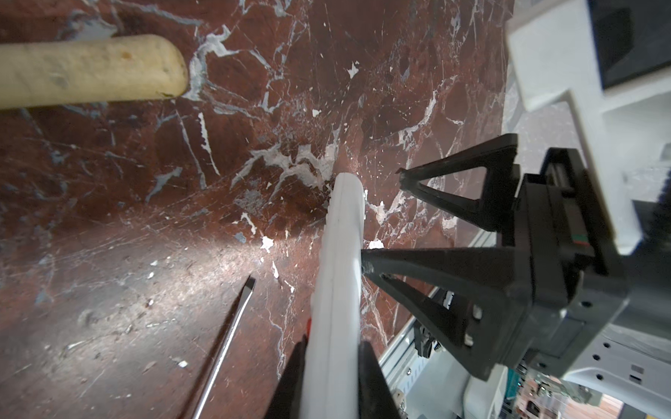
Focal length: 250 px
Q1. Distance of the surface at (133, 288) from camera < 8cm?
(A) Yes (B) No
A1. (B) No

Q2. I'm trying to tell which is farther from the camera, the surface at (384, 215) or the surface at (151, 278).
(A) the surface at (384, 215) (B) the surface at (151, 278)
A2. (A) the surface at (384, 215)

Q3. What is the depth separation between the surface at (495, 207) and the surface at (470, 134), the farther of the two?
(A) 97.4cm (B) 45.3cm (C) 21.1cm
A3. (C) 21.1cm

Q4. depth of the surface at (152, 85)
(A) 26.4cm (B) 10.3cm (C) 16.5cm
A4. (B) 10.3cm

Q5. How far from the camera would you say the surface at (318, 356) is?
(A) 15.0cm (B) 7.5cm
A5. (B) 7.5cm

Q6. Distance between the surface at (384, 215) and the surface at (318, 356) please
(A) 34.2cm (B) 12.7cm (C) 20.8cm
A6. (C) 20.8cm

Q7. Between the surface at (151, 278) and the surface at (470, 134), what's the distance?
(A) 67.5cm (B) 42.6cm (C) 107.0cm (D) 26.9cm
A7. (B) 42.6cm

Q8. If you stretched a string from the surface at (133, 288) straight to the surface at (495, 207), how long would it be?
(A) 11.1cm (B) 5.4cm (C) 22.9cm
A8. (C) 22.9cm

